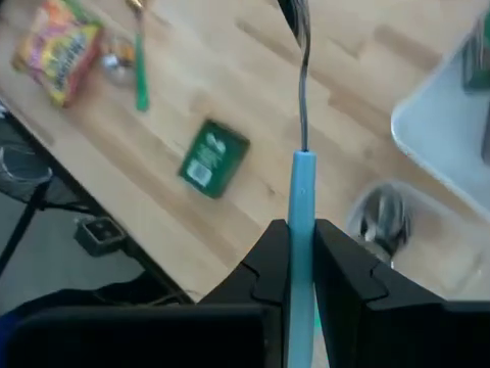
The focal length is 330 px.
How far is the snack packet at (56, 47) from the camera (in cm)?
44.5
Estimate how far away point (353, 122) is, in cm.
36.5
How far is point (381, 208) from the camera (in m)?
0.286
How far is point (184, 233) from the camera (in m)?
0.443
